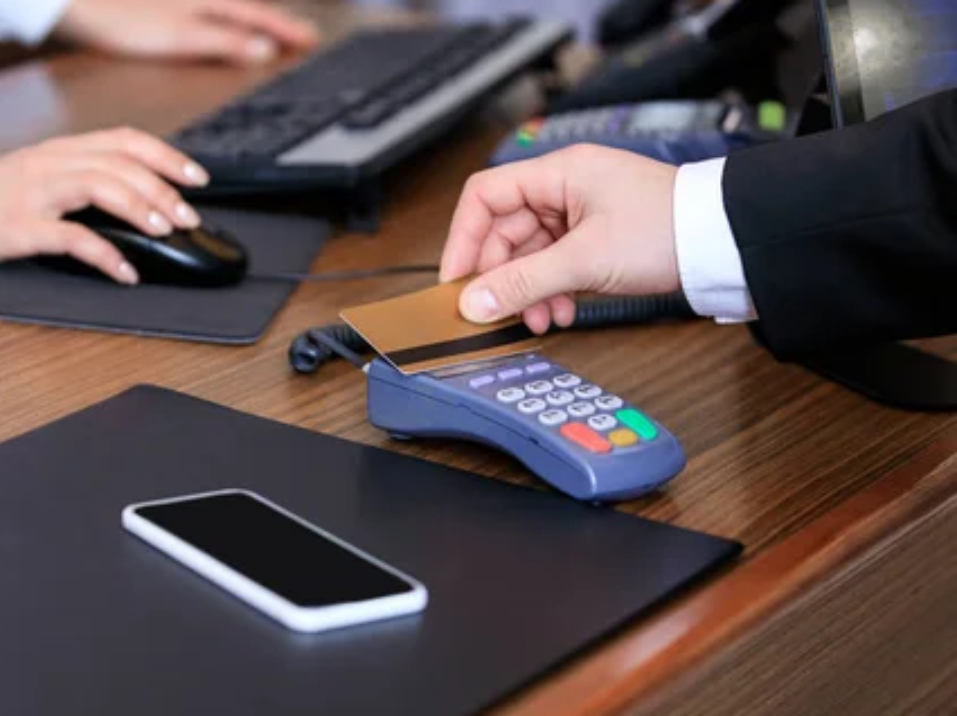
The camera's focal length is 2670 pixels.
The spot at (877, 264) is at a depth of 4.2 feet.
Of the computer keyboard at (361, 104) and the credit card at (435, 332), the one farther from the camera is the computer keyboard.
The camera is separated from the spot at (850, 21) by 4.5 feet.
In camera coordinates, the computer mouse at (165, 253) has a depth of 4.7 feet.
Measured point to point, the smartphone at (275, 559) and the computer keyboard at (361, 104) are 2.0 feet apart.
The camera sees the smartphone at (275, 559) at a depth of 3.7 feet.
In this image, the depth of the spot at (685, 507) is roughly 3.9 feet.
